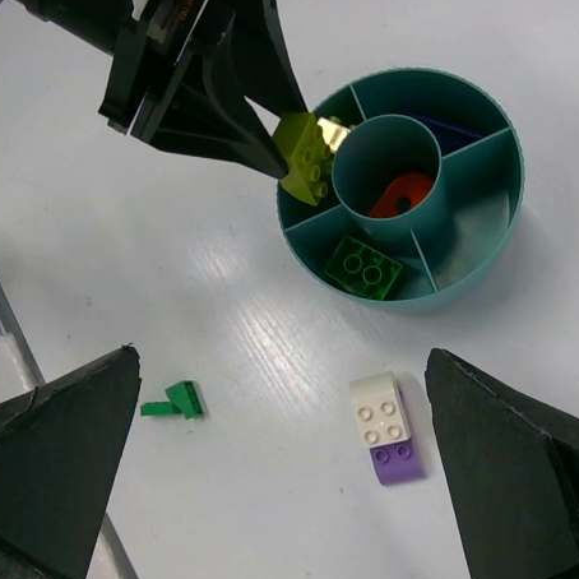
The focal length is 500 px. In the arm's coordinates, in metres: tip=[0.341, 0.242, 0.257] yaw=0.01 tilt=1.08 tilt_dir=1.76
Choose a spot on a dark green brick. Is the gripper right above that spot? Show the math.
Dark green brick: pixel (175, 401)
Spot straight below the gripper: (394, 374)
Gap right in the image ≈ -0.184 m
Gap up in the image ≈ -0.021 m
Image right, in the arm's axes = (cos(yaw), sin(yaw)) = (cos(0.01), sin(0.01)) = (1.000, 0.010)
Image up, in the arm's axes = (-sin(yaw), cos(yaw)) = (-0.010, 1.000)
Move = gap right × image right + gap up × image up = -0.184 × (1.000, 0.010) + (-0.021) × (-0.010, 1.000) = (-0.184, -0.023) m
New position = tip + move = (0.341, 0.242) + (-0.184, -0.023) = (0.157, 0.219) m
Distance to move = √((-0.184)² + (-0.023)²) = 0.185 m
Lined up (within 0.02 m)? 0.185 ≥ 0.02, so no
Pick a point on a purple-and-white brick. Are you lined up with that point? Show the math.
Purple-and-white brick: pixel (387, 429)
Spot straight below the gripper: (394, 374)
Gap right in the image ≈ -0.003 m
Gap up in the image ≈ -0.036 m
Image right, in the arm's axes = (cos(yaw), sin(yaw)) = (cos(0.01), sin(0.01)) = (1.000, 0.010)
Image up, in the arm's axes = (-sin(yaw), cos(yaw)) = (-0.010, 1.000)
Move = gap right × image right + gap up × image up = -0.003 × (1.000, 0.010) + (-0.036) × (-0.010, 1.000) = (-0.003, -0.036) m
New position = tip + move = (0.341, 0.242) + (-0.003, -0.036) = (0.338, 0.206) m
Distance to move = √((-0.003)² + (-0.036)²) = 0.036 m
Lined up (within 0.02 m)? 0.036 ≥ 0.02, so no
